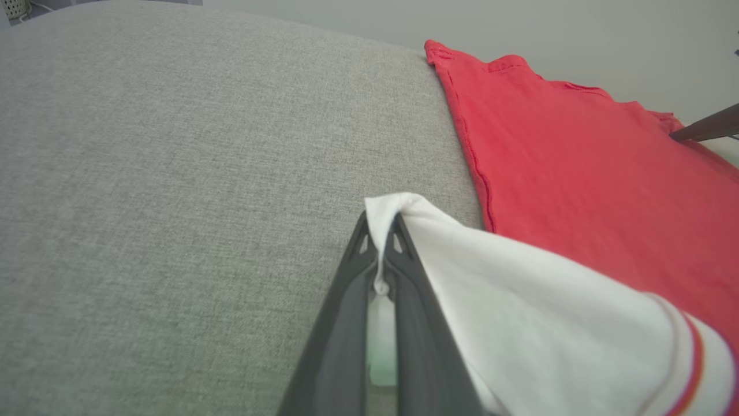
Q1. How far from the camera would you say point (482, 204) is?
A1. about 15.7 cm

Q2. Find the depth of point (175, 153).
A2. about 14.4 cm

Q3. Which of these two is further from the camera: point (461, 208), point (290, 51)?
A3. point (290, 51)

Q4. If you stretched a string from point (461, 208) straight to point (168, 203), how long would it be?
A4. about 14.7 cm

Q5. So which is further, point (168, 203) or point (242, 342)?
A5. point (168, 203)

